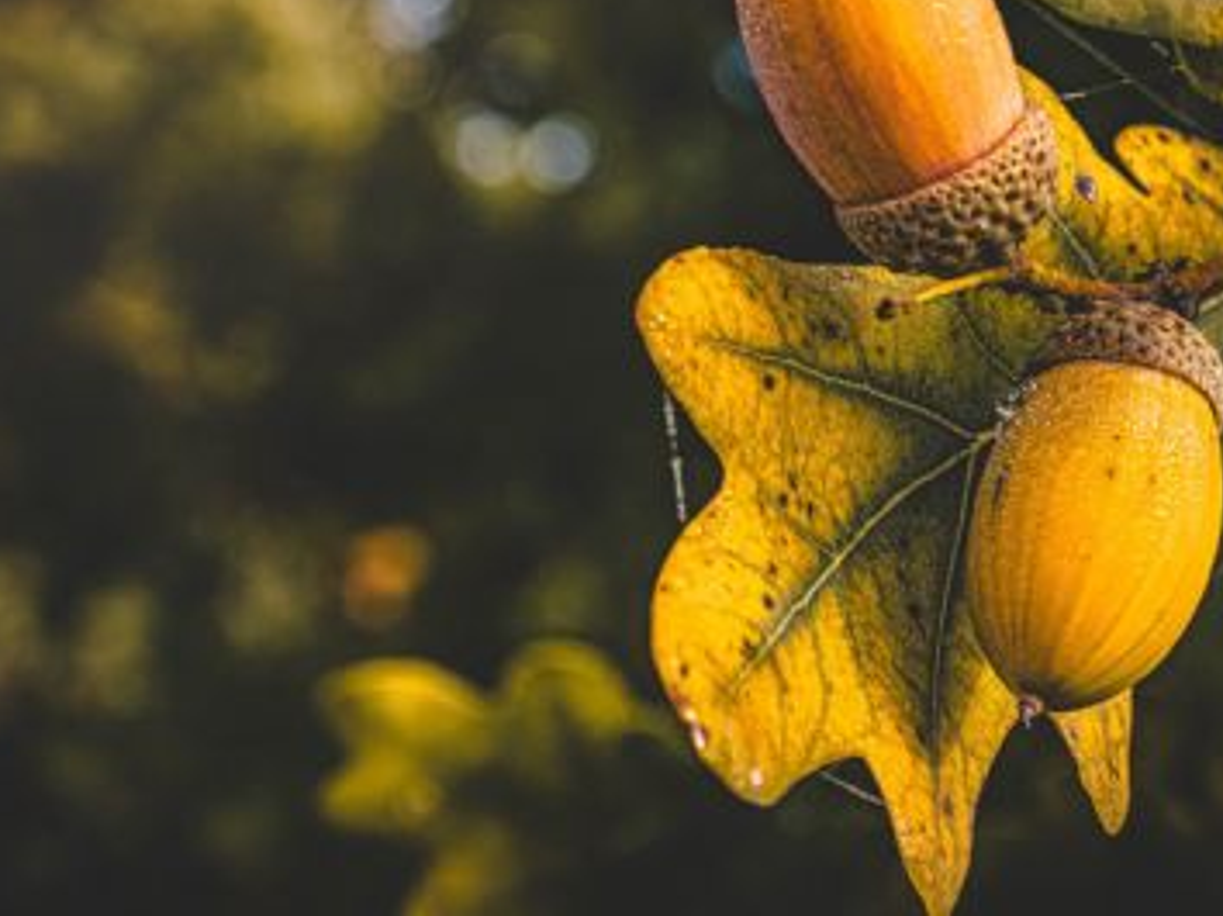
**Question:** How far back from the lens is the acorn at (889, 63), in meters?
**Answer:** 0.170 m

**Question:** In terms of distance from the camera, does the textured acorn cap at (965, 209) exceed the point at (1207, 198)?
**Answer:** nope

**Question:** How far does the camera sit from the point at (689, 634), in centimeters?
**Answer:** 16.9 cm

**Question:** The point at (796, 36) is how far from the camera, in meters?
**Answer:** 0.171 m

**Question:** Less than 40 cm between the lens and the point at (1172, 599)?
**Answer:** yep

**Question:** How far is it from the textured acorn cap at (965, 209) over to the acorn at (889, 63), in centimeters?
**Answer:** 1.2 cm

